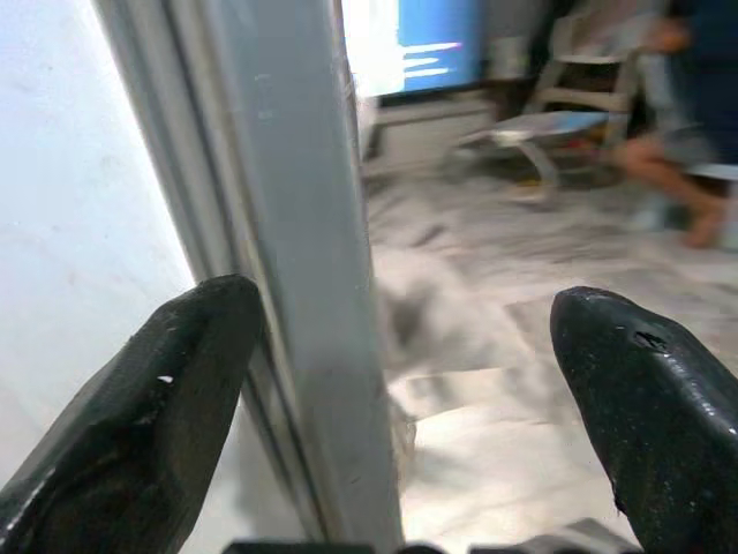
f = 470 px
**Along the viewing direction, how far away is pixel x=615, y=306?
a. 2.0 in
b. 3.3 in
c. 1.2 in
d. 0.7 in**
b

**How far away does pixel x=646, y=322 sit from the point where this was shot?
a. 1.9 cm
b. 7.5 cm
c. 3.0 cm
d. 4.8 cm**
b

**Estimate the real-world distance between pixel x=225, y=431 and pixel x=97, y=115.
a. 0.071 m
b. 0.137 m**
a

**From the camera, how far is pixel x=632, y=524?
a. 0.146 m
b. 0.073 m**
b

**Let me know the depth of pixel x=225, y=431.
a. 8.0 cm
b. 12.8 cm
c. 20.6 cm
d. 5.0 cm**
a

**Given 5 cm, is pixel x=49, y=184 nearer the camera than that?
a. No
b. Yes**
a

